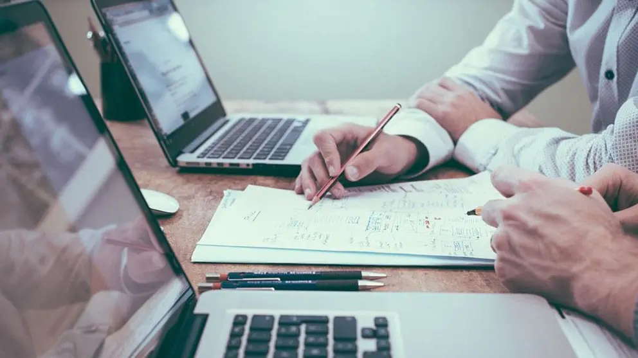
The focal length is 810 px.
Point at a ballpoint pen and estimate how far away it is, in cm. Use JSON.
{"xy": [292, 285], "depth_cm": 63.2}
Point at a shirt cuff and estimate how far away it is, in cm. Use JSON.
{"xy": [422, 135], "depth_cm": 87.0}
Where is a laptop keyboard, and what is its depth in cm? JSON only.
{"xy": [256, 139], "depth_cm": 93.8}
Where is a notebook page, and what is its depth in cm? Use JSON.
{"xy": [401, 187], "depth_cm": 81.6}
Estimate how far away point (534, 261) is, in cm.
63.3
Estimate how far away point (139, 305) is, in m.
0.580
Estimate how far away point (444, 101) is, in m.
0.957
